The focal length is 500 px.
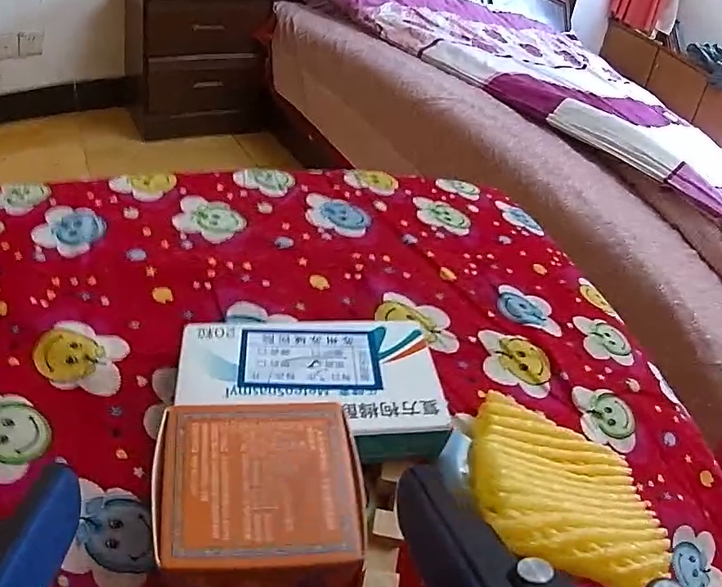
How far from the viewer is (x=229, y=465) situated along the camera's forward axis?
0.365ft

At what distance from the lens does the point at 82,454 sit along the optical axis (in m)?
0.14

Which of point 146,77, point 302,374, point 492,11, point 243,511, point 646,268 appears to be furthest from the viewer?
point 492,11

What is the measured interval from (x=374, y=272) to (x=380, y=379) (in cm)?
9.6

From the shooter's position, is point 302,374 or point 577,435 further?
point 577,435

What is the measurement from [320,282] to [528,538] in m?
0.15

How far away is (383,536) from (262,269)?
0.452 ft

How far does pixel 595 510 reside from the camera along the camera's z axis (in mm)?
139

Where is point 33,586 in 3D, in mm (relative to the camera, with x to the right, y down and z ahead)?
(-57, 54, 66)

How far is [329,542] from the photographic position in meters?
0.10

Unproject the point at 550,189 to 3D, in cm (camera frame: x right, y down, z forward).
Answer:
(32.4, -17.5, 79.2)

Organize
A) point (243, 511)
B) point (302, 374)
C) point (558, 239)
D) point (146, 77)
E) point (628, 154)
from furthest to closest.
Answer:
1. point (146, 77)
2. point (628, 154)
3. point (558, 239)
4. point (302, 374)
5. point (243, 511)

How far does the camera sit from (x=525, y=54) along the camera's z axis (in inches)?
58.50

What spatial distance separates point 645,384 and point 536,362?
0.07m

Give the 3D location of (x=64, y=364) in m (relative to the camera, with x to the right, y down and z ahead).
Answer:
(-0.111, 0.026, 0.164)

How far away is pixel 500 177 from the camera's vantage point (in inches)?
33.84

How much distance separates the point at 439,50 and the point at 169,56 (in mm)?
779

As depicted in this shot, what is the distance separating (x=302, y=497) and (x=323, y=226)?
0.19 m

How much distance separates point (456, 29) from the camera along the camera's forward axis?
1.38 metres

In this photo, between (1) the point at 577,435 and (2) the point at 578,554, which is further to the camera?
(1) the point at 577,435

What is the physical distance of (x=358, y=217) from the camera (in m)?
0.29

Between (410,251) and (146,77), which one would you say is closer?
(410,251)

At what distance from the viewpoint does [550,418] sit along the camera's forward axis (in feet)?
0.69
